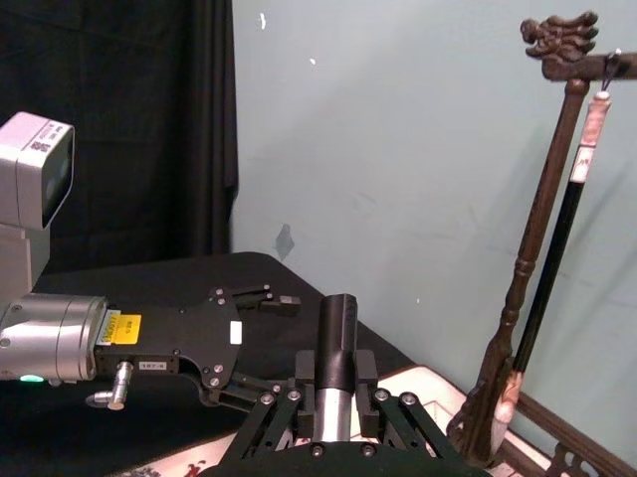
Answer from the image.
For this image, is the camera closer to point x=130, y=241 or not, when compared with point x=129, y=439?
no

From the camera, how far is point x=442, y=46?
43.9 centimeters

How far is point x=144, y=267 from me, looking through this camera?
69.9 centimeters

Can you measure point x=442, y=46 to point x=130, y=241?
73.8 centimeters

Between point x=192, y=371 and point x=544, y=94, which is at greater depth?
point x=544, y=94

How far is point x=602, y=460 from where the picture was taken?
24.4 centimeters

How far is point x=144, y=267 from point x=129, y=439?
40.2 centimeters

